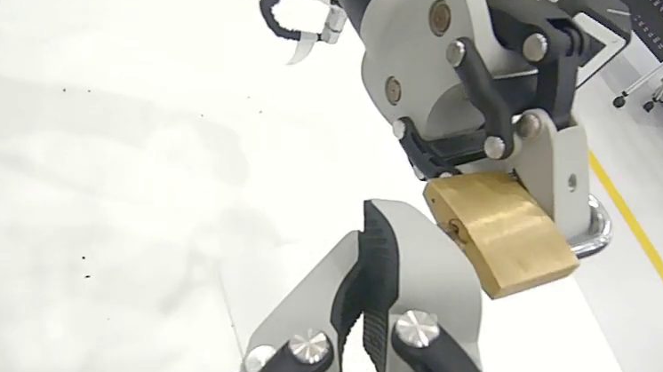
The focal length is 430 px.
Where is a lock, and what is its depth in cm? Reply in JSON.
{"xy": [506, 234], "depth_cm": 13.5}
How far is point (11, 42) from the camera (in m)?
0.42
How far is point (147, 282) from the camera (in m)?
0.34
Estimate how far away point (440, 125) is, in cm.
17.4
